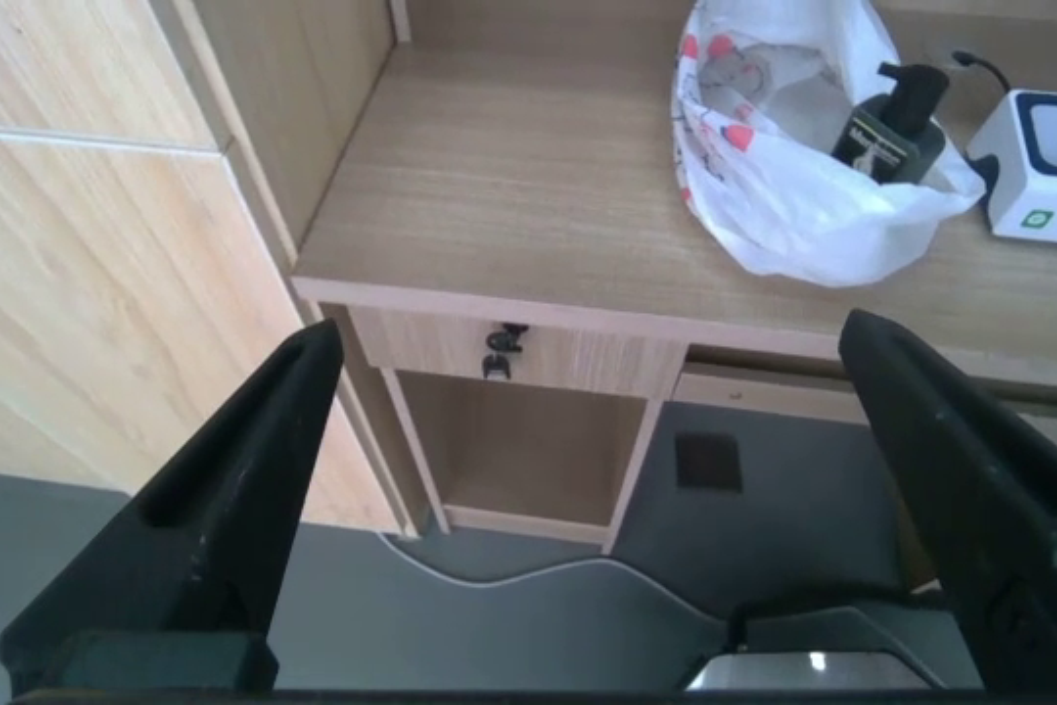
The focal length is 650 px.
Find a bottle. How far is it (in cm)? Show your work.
Location: (891, 143)
Endpoints: (865, 101), (943, 145)
Span in pixels = sqrt((943 - 865)**2 + (145 - 101)**2) = 90 px
Real span ~ 6.1 cm
Depth = focal length * real span / span in pixels = 650 * 6.1 / 90 = 44.1 cm
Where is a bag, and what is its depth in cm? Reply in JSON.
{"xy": [778, 59], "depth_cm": 62.9}
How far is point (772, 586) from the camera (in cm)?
106.0
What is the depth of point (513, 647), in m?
1.009
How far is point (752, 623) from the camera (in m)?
1.029
